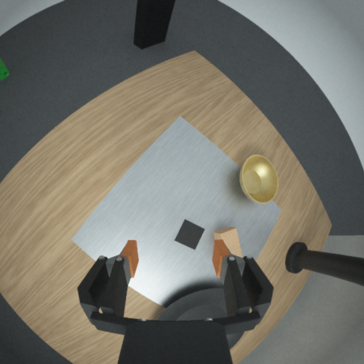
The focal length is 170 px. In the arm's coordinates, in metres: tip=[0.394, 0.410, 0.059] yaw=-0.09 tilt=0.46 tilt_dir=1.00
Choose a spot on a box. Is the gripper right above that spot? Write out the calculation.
Box: pixel (230, 239)
Where the gripper would land: (156, 234)
Offset right in the picture ≈ 0.136 m
Offset up in the picture ≈ -0.014 m
Picture right, in the arm's axes = (cos(yaw), sin(yaw)) = (cos(-0.09), sin(-0.09)) = (0.996, -0.090)
Picture up, in the arm's axes = (-sin(yaw), cos(yaw)) = (0.090, 0.996)
Move = offset right × picture right + offset up × picture up = 0.136 × (0.996, -0.090) + (-0.014) × (0.090, 0.996) = (0.134, -0.026) m
New position = tip + move = (0.394, 0.410) + (0.134, -0.026) = (0.528, 0.384) m
Length of the move = √(0.134² + (-0.026)²) = 0.136 m
Lined up (within 0.02 m)? 0.136 ≥ 0.02, so no
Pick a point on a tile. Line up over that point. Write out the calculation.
Tile: pixel (189, 235)
Where the gripper would land: (156, 234)
Offset right in the picture ≈ 0.063 m
Offset up in the picture ≈ -0.002 m
Picture right, in the arm's axes = (cos(yaw), sin(yaw)) = (cos(-0.09), sin(-0.09)) = (0.996, -0.090)
Picture up, in the arm's axes = (-sin(yaw), cos(yaw)) = (0.090, 0.996)
Move = offset right × picture right + offset up × picture up = 0.063 × (0.996, -0.090) + (-0.002) × (0.090, 0.996) = (0.063, -0.008) m
New position = tip + move = (0.394, 0.410) + (0.063, -0.008) = (0.457, 0.402) m
Length of the move = √(0.063² + (-0.008)²) = 0.064 m
Already lined up (within 0.02 m)? 0.064 ≥ 0.02, so no
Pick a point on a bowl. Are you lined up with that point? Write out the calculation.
Bowl: pixel (258, 180)
Where the gripper would land: (156, 234)
Offset right in the picture ≈ 0.241 m
Offset up in the picture ≈ 0.113 m
Picture right, in the arm's axes = (cos(yaw), sin(yaw)) = (cos(-0.09), sin(-0.09)) = (0.996, -0.090)
Picture up, in the arm's axes = (-sin(yaw), cos(yaw)) = (0.090, 0.996)
Move = offset right × picture right + offset up × picture up = 0.241 × (0.996, -0.090) + 0.113 × (0.090, 0.996) = (0.250, 0.091) m
New position = tip + move = (0.394, 0.410) + (0.250, 0.091) = (0.644, 0.501) m
Length of the move = √(0.250² + 0.091²) = 0.266 m
Lined up (within 0.02 m)? 0.266 ≥ 0.02, so no
